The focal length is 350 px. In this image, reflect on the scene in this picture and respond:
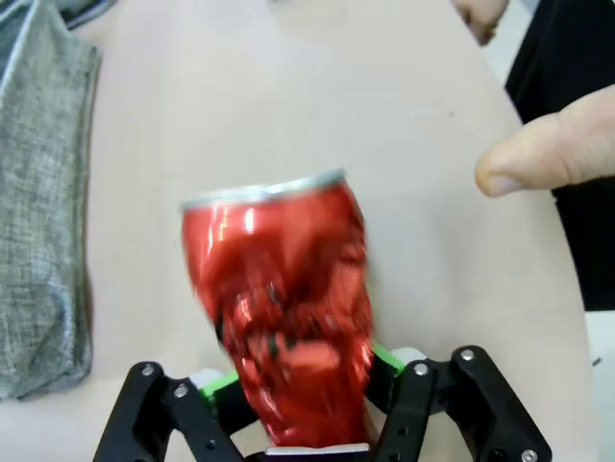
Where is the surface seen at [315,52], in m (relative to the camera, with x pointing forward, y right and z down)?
(0.208, 0.006, -0.122)

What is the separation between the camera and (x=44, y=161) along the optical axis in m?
0.167

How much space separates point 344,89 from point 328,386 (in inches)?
6.64

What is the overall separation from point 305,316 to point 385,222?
9.3cm

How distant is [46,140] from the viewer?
0.556ft

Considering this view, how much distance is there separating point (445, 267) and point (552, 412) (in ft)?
0.334

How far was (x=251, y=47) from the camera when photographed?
0.217m

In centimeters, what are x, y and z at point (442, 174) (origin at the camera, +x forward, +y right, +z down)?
(17.7, 7.3, -3.5)

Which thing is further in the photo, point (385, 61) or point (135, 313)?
point (385, 61)

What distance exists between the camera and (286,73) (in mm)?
206

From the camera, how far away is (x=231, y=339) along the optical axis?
97mm

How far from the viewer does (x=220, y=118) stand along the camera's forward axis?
203mm

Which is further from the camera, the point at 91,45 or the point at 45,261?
the point at 91,45

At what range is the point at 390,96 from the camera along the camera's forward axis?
0.631ft

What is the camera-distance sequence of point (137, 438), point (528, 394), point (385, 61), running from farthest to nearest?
point (385, 61) > point (528, 394) > point (137, 438)

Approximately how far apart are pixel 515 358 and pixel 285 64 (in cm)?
21.7

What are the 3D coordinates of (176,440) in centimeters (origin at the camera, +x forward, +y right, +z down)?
(15.8, -6.9, 10.6)

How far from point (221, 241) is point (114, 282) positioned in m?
0.131

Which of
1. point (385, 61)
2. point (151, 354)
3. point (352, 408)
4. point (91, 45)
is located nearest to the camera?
point (352, 408)

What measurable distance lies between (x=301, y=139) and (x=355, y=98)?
4.1 cm

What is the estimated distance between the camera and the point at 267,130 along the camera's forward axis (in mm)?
197

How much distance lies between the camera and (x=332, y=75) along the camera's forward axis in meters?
0.202

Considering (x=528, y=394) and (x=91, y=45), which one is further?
(x=91, y=45)
